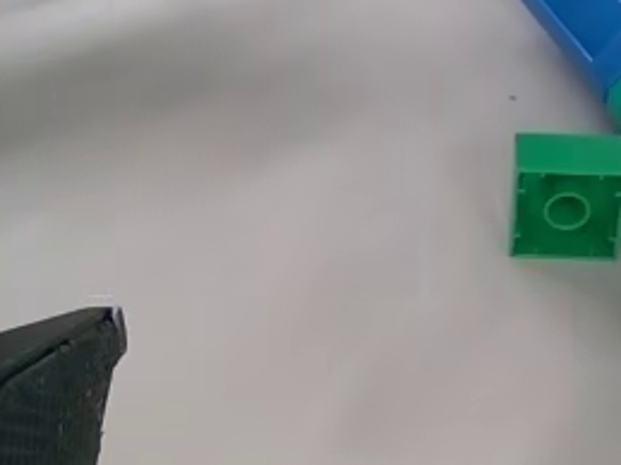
**Question:** depth check: pixel column 456, row 379 beyond pixel column 121, row 339?
**Answer:** yes

**Question:** If I drew a straight line from pixel column 298, row 348 to pixel column 569, row 358, how long would it be, in inches? A rough figure will do.
**Answer:** about 3 inches

**Question:** 16 inches: is pixel column 298, row 348 farther than that from the camera?
**Answer:** no

**Question:** Which is farther away in this picture, pixel column 85, row 173 or pixel column 598, row 339?
**Answer:** pixel column 85, row 173

**Question:** What is the depth value of pixel column 358, row 418, in inches? A rough figure will do.
**Answer:** about 10 inches

**Question:** I'm wondering how far pixel column 121, row 339 is from pixel column 85, row 173. Give it in inches. A rough figure will do.
**Answer:** about 10 inches

**Question:** Estimate how far from the lens pixel column 569, row 358 is. Give it in inches. A rough figure will do.
**Answer:** about 10 inches

